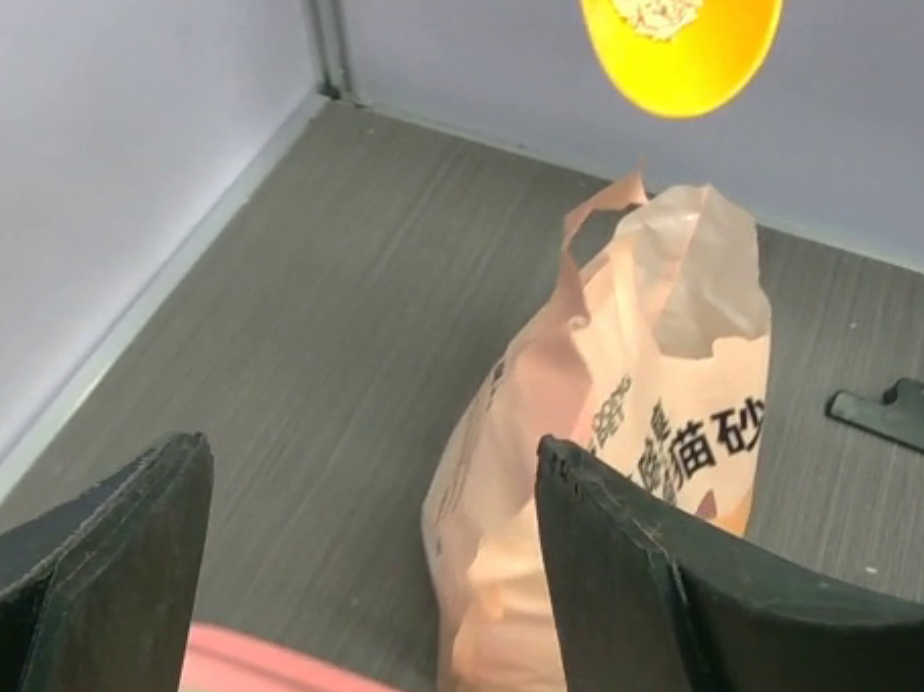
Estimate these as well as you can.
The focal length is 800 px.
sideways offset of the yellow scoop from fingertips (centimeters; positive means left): -9
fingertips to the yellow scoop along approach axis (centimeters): 13
